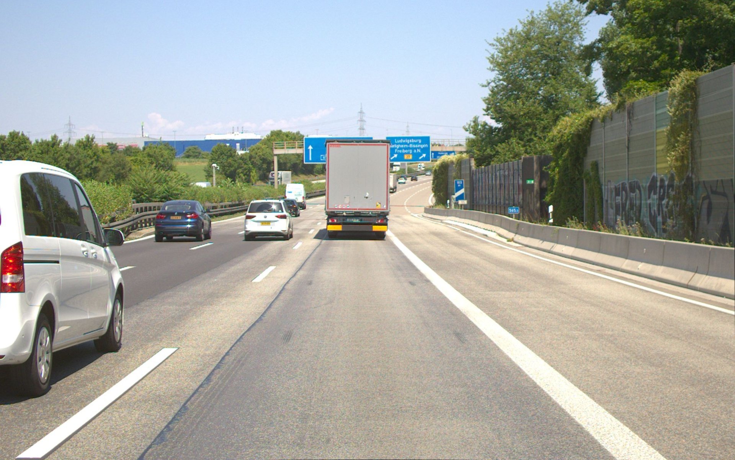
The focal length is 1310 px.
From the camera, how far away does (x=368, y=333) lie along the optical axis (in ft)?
50.4

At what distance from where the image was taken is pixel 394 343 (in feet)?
46.8

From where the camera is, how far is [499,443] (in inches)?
330

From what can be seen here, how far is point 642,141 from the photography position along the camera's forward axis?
1598 inches

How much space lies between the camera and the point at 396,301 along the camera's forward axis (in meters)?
20.2

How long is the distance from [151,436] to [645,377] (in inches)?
199

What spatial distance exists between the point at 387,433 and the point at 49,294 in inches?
121

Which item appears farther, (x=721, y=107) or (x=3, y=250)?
(x=721, y=107)

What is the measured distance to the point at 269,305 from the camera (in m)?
18.9

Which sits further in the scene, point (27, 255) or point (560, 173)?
point (560, 173)

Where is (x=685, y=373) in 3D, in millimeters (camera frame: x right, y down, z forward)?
(2920, 1337, 11952)

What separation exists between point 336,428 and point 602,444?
5.89ft

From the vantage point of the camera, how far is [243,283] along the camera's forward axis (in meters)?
24.3

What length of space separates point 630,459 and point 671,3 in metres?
39.5

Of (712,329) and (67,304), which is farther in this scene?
(712,329)

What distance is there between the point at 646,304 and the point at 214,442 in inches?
502

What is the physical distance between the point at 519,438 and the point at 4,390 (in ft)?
11.5

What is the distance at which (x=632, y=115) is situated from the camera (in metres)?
42.2

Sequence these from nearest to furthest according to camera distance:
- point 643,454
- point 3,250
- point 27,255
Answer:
point 643,454
point 3,250
point 27,255

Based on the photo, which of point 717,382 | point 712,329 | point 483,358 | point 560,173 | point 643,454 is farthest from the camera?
point 560,173

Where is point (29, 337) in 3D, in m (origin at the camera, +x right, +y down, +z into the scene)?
(-2.45, 0.81, 9.58)

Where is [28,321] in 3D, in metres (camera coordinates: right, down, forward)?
(-2.44, 0.70, 9.52)

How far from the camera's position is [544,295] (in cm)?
2184
